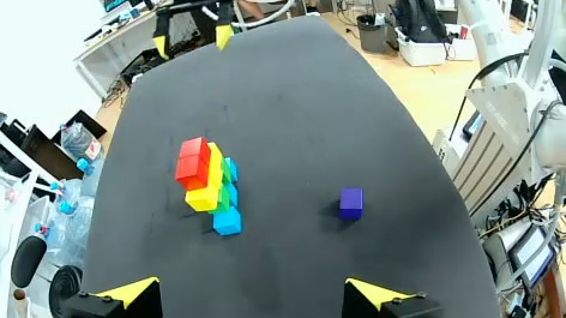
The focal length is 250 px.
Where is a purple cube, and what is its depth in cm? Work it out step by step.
Location: (353, 203)
Endpoints: (350, 187), (350, 220)
Size in pixels = 220 - 187 = 33 px
Physical size: about 4.3 cm
Depth = focal length * physical size / size in pixels = 250 * 4.3 / 33 = 32.6 cm
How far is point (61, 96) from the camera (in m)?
1.986
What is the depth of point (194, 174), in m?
0.289
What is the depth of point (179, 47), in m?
2.750
